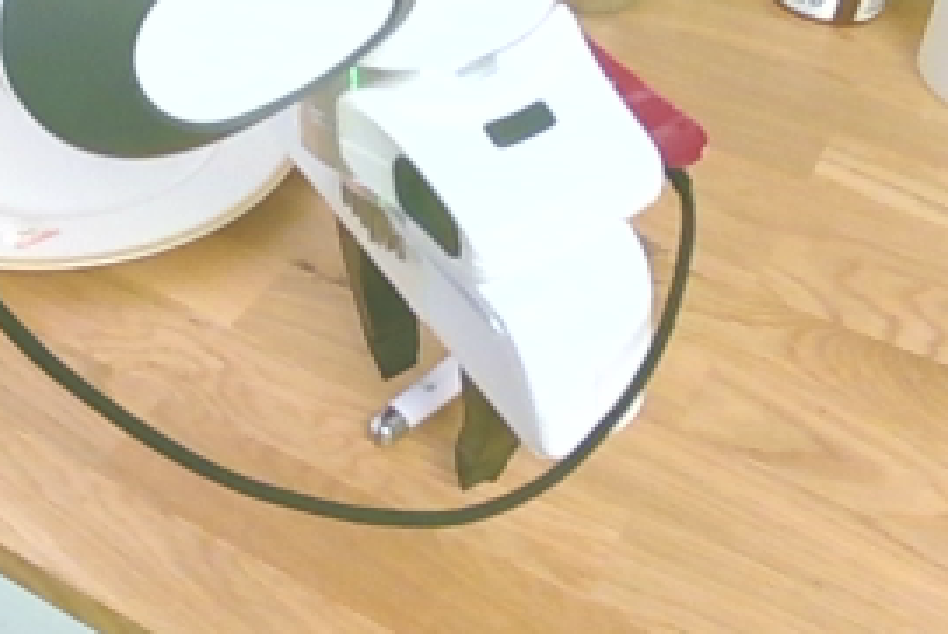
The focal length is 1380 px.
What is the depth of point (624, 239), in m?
0.397
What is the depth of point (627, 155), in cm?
38.6
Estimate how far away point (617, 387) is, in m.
0.411
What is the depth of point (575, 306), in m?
0.391
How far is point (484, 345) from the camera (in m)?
0.429
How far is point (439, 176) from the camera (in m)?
0.382
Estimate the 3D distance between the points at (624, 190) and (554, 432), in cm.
7.8
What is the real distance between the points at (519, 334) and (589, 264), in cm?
2.9
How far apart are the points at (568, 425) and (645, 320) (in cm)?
3.9
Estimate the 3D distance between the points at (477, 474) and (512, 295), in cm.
14.1
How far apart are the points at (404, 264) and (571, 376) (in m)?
0.089
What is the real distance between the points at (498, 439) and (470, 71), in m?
0.157
